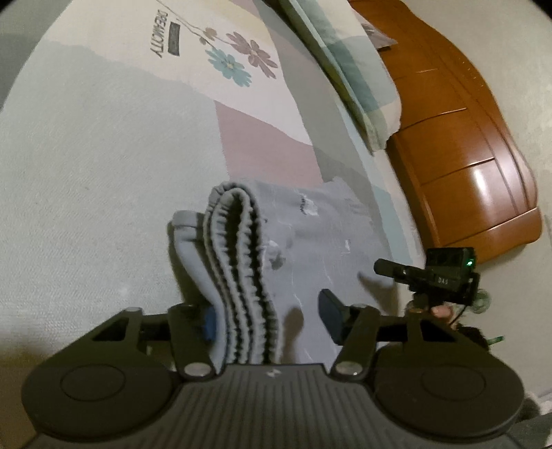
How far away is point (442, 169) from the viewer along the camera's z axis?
84.2 cm

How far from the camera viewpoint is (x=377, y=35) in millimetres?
924

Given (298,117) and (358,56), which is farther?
(358,56)

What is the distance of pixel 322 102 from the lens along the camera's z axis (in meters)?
0.48

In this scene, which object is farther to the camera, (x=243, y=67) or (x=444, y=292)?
(x=444, y=292)

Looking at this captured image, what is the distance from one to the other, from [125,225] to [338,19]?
32.19 inches

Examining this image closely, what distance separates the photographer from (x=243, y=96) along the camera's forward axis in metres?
0.25

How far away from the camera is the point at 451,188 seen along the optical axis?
819mm

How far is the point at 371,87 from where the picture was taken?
2.005ft

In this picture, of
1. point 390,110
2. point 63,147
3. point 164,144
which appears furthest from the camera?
point 390,110

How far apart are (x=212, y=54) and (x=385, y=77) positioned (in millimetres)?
638

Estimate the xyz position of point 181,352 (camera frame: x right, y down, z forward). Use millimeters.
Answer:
(-27, 35, 68)

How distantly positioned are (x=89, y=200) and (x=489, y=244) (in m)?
1.10

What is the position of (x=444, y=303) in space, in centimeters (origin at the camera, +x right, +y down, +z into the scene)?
(27.3, 11.1, 33.2)

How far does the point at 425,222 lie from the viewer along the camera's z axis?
0.86m

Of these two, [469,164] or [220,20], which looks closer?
[220,20]

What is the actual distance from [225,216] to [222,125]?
0.12m

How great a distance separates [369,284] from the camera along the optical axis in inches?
12.30

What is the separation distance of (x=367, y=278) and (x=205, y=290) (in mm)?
248

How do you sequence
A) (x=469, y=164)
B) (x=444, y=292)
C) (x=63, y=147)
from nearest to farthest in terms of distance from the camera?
(x=63, y=147), (x=444, y=292), (x=469, y=164)

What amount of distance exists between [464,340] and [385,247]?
42.1cm

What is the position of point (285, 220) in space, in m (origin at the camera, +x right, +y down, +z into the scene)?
(0.010, -0.010, 0.210)

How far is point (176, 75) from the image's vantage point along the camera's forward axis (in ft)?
0.59
